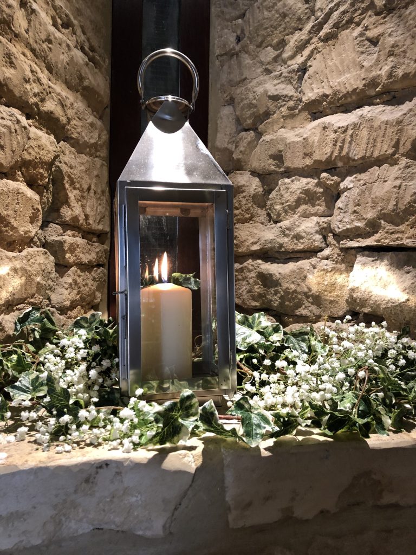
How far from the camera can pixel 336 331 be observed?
126 centimetres

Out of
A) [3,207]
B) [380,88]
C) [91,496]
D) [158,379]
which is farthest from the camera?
[380,88]

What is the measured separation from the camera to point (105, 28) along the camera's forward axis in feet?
4.77

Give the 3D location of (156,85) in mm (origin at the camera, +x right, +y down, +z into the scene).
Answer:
(-167, -620, 1477)

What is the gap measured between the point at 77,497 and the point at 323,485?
400 mm

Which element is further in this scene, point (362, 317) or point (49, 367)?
point (362, 317)

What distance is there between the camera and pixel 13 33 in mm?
1029

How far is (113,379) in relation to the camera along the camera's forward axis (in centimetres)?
94

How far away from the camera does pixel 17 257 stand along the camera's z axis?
1.07 metres

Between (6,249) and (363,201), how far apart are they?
0.91m

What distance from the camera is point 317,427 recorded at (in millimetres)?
820

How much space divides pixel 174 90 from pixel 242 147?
292mm

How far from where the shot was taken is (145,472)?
2.31 feet

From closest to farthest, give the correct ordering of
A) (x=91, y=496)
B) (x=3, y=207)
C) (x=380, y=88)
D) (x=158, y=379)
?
(x=91, y=496)
(x=158, y=379)
(x=3, y=207)
(x=380, y=88)

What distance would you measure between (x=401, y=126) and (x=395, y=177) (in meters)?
0.13

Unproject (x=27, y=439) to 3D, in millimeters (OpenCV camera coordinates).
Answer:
(-306, 275, 776)

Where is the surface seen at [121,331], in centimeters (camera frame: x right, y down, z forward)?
(-16, 10, 84)

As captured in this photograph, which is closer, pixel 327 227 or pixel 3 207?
pixel 3 207

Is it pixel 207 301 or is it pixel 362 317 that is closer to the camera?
pixel 207 301

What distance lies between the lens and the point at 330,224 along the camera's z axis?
130cm

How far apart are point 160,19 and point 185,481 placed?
1421 mm

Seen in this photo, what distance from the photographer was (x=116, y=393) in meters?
0.88

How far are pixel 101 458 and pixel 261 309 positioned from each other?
0.82 m
